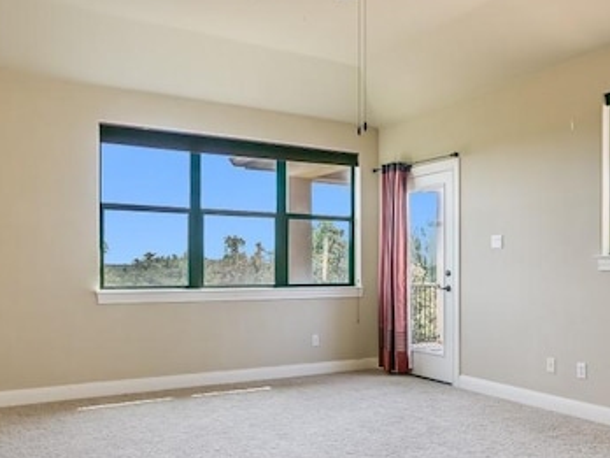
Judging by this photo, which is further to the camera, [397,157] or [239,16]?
[397,157]

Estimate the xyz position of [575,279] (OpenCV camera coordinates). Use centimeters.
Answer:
(207, 39, 438)

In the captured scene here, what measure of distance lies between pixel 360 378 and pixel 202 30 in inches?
137

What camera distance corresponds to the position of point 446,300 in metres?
5.57

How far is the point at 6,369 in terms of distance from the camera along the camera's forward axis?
4778 millimetres

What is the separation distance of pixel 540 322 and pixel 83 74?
4287 mm

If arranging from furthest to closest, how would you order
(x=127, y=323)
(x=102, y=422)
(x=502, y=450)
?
1. (x=127, y=323)
2. (x=102, y=422)
3. (x=502, y=450)

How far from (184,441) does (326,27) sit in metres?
3.23

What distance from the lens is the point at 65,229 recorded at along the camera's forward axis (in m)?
5.07

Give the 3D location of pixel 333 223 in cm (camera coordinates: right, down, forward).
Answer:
(32, -5, 643)

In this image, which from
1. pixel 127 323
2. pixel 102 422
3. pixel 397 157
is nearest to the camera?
pixel 102 422

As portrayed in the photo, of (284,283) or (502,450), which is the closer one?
(502,450)

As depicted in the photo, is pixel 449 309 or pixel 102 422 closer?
pixel 102 422

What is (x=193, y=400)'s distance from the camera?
192 inches

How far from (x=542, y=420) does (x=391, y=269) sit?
91.2 inches

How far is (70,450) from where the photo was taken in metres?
3.63

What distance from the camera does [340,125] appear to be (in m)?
6.42

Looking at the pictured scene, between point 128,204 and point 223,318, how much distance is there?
4.48ft

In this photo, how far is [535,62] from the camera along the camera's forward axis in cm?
468

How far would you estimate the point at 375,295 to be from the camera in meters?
6.44

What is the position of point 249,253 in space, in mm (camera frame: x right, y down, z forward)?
(-547, 256, 5944)

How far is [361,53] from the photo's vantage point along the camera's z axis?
17.3 feet

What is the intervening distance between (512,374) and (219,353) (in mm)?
2677
